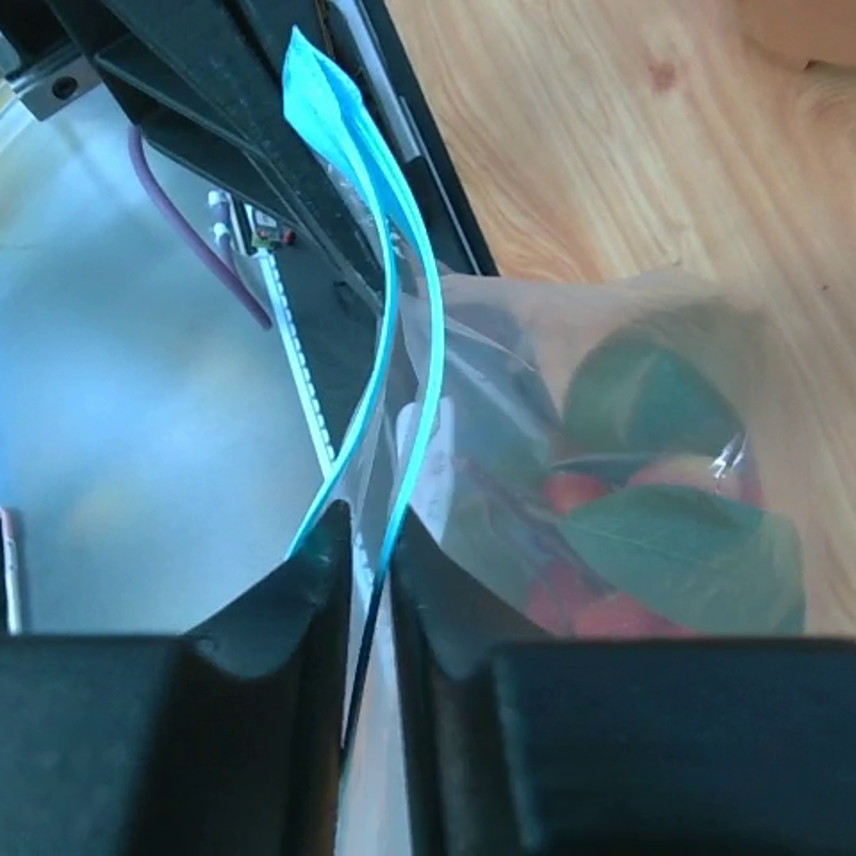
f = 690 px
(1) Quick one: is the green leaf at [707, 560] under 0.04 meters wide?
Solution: No.
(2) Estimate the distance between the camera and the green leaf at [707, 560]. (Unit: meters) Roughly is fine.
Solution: 0.33 meters.
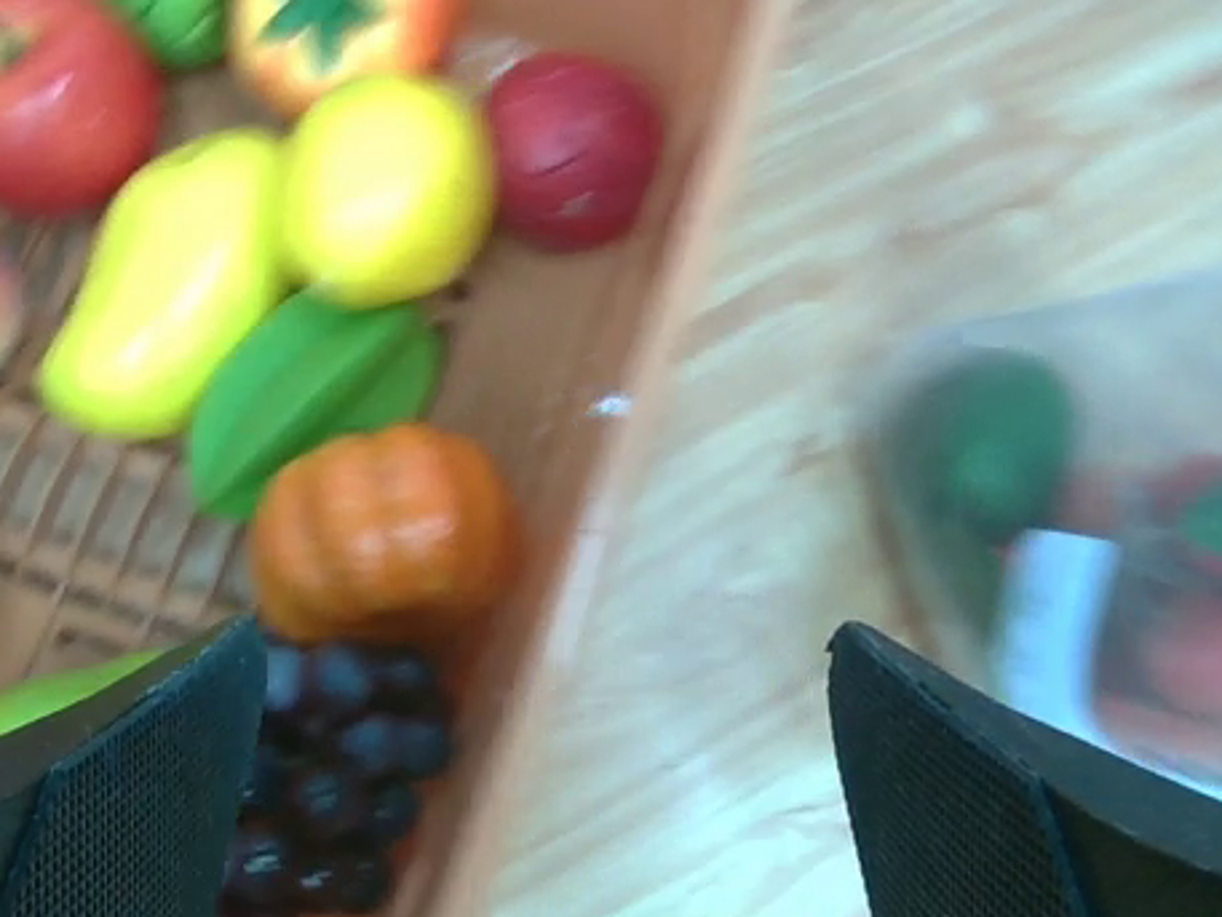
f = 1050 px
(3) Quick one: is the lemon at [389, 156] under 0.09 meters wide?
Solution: Yes.
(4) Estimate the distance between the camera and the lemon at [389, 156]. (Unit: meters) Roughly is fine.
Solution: 0.30 meters.
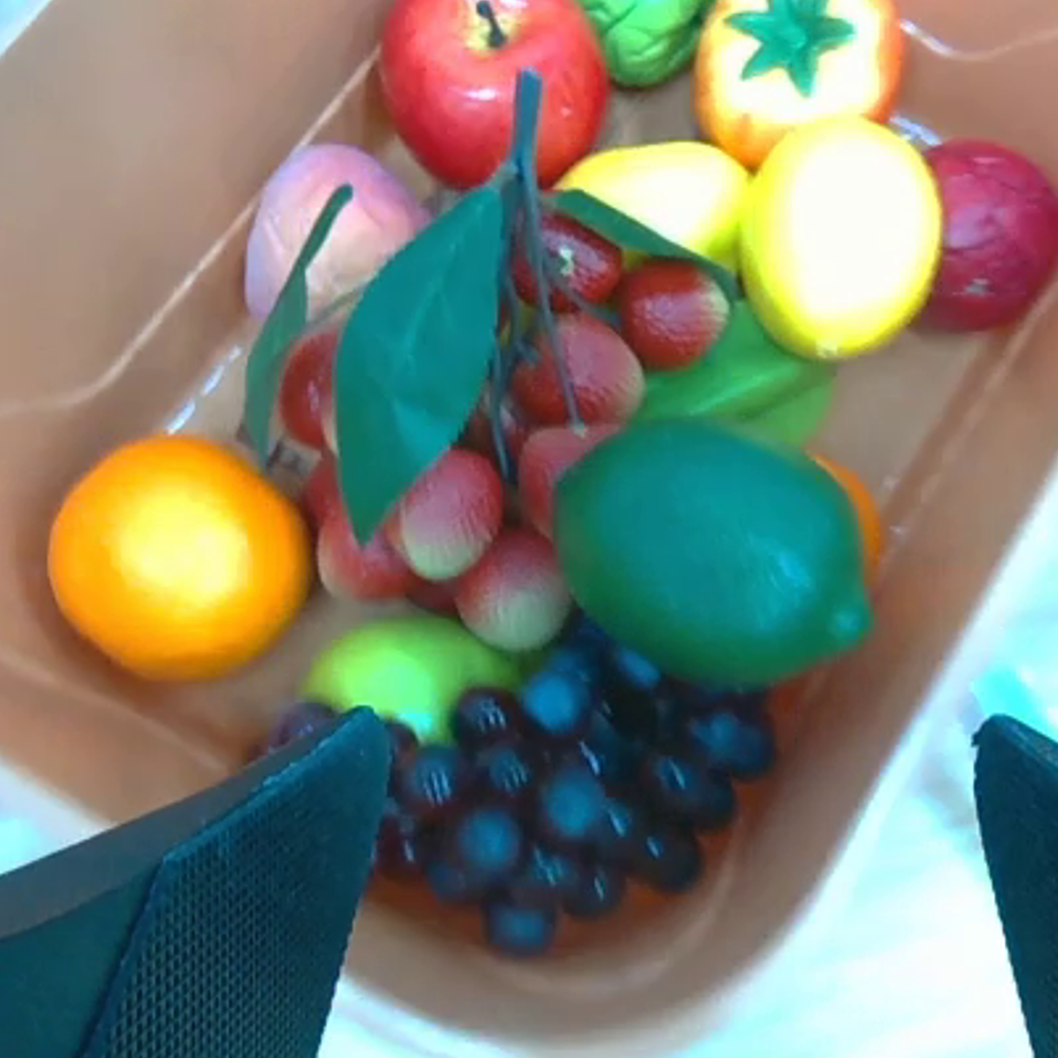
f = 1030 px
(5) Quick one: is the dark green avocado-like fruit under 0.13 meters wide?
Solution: Yes.
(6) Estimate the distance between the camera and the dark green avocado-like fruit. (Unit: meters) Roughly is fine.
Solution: 0.24 meters.
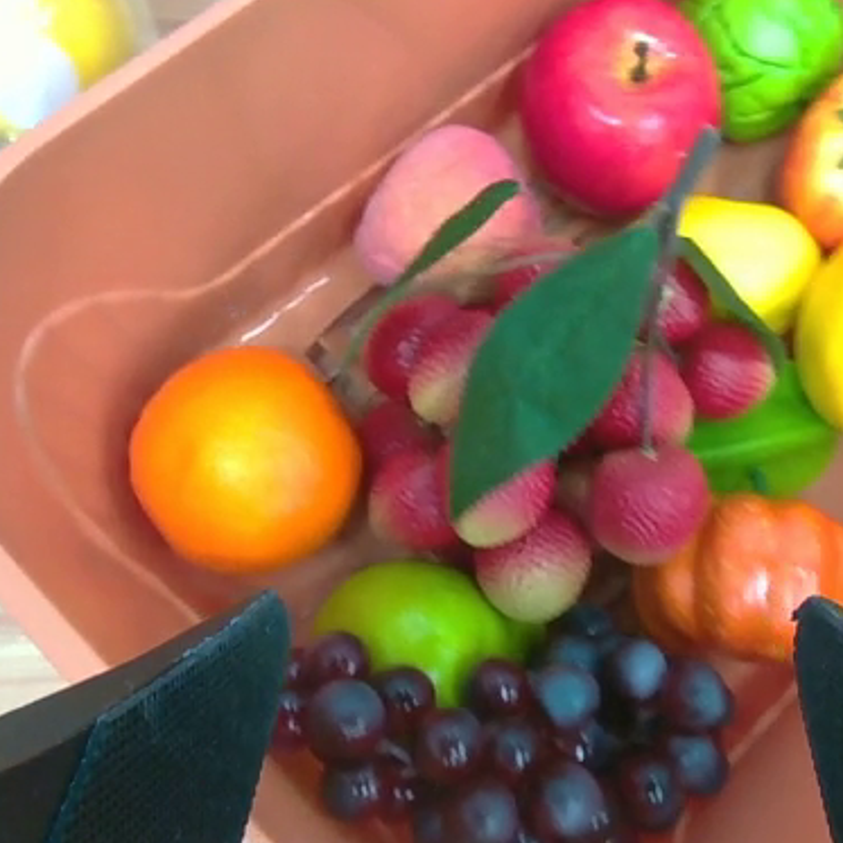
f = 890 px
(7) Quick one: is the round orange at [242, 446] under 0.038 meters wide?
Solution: No.
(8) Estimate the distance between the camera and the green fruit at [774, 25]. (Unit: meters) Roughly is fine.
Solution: 0.34 meters.
